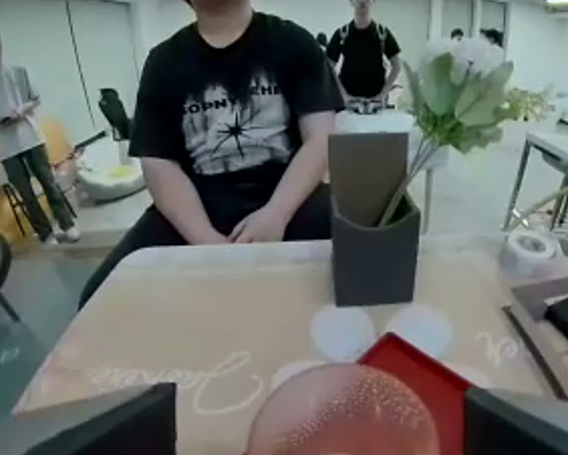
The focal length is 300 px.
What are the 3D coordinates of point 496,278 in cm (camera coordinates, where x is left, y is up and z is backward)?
(-24.1, -5.8, -29.5)

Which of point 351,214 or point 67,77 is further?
point 67,77

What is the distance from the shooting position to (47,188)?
199.6 cm

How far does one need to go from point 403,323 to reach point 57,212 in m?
2.63

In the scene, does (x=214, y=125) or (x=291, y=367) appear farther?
(x=214, y=125)

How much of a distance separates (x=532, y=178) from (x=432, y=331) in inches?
118.16

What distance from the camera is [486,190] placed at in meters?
2.27

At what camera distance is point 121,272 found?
390 millimetres

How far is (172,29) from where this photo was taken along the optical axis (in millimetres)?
4535

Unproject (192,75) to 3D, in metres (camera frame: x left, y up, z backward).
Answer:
(0.207, 0.336, -0.630)

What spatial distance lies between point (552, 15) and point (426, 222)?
17.604 feet

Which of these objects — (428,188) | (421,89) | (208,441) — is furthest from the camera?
(428,188)

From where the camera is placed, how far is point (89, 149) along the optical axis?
3.05m

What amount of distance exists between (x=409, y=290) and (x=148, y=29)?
224.63 inches

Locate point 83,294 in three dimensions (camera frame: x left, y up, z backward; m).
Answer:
(0.403, -0.131, -0.551)

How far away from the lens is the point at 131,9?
4058mm

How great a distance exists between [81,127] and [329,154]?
14.499 ft

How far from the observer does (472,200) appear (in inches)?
84.77

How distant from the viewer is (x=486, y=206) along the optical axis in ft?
6.71

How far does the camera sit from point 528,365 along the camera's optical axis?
19.8 centimetres

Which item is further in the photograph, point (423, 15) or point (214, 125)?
point (423, 15)

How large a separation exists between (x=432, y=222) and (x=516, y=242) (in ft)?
5.92

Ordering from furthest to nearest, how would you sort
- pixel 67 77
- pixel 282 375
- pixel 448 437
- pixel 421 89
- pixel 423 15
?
1. pixel 423 15
2. pixel 67 77
3. pixel 421 89
4. pixel 282 375
5. pixel 448 437
